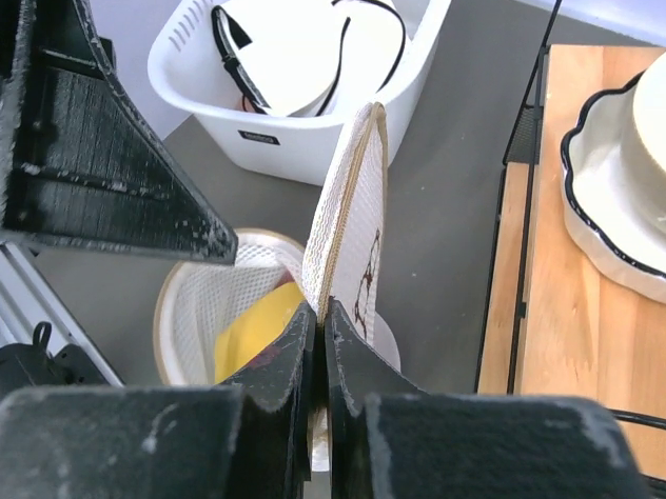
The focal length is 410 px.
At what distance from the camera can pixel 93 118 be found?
14.1 cm

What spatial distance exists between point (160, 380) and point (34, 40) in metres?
0.375

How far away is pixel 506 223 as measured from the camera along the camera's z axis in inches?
16.63

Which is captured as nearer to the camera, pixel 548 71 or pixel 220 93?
pixel 548 71

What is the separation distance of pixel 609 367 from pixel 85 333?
1.661 feet

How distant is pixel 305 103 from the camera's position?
460 mm

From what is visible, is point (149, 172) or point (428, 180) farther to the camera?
point (428, 180)

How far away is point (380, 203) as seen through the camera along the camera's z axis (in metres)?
0.173

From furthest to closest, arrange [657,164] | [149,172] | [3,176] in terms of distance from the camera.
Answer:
[657,164] > [149,172] > [3,176]

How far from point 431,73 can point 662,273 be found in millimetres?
433

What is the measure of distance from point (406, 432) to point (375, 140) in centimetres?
13.8

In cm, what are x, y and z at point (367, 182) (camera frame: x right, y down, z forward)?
(1.3, -2.5, 15.3)

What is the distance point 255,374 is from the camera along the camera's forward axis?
0.083 meters

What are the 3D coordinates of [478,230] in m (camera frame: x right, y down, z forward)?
(0.155, -0.021, 0.438)

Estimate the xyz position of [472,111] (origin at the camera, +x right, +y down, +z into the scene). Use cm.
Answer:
(17.2, -17.1, 50.7)

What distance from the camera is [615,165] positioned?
22.6 centimetres

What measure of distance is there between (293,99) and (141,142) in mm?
346

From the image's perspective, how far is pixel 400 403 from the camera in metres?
0.034

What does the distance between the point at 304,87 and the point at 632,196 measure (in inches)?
13.94

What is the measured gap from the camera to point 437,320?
0.405m

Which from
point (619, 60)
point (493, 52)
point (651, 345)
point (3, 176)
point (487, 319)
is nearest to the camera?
point (3, 176)

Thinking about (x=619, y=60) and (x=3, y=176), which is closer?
(x=3, y=176)

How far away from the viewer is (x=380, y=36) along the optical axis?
1.488 ft
